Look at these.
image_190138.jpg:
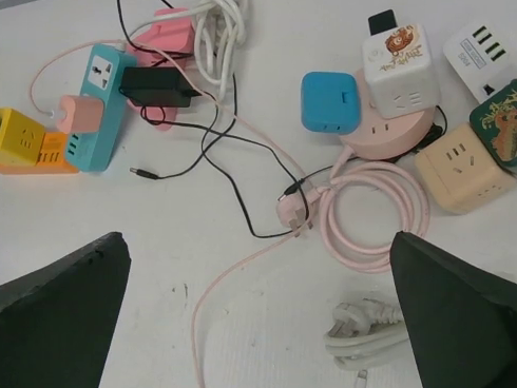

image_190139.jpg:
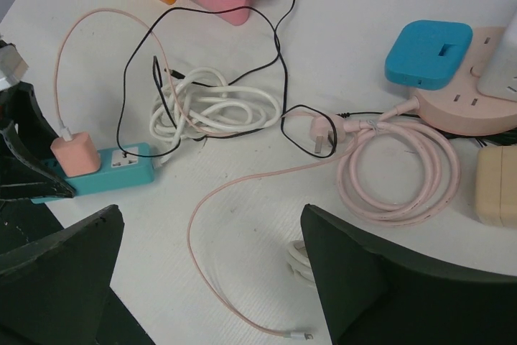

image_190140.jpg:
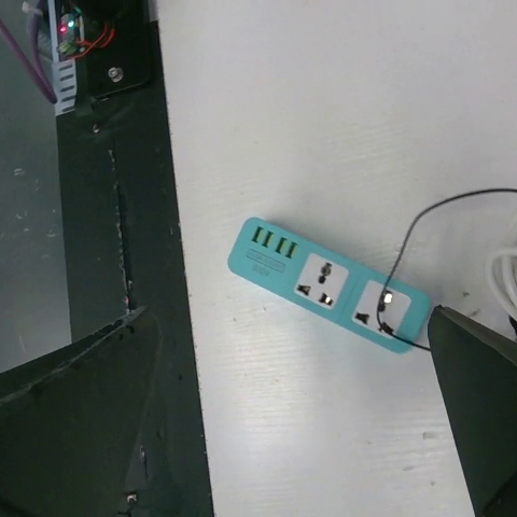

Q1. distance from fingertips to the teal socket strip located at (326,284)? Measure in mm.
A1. around 204 millimeters

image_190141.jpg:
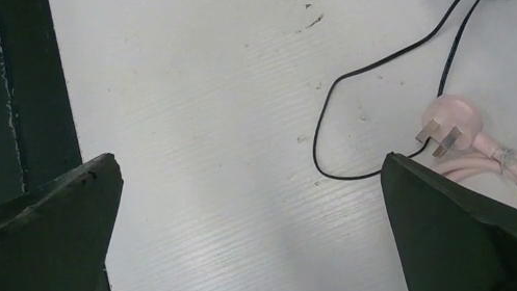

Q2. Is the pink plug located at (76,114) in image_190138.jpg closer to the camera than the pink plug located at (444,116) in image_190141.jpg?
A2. no

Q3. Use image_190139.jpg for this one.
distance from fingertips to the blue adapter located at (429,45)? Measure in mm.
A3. around 267 millimeters

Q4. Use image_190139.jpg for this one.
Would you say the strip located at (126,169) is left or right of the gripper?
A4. left

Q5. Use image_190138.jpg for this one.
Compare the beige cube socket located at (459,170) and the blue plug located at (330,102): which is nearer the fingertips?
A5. the beige cube socket

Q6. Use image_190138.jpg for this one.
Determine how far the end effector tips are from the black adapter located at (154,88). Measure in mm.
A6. around 407 millimeters

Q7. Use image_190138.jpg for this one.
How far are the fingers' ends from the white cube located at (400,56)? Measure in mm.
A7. around 285 millimeters

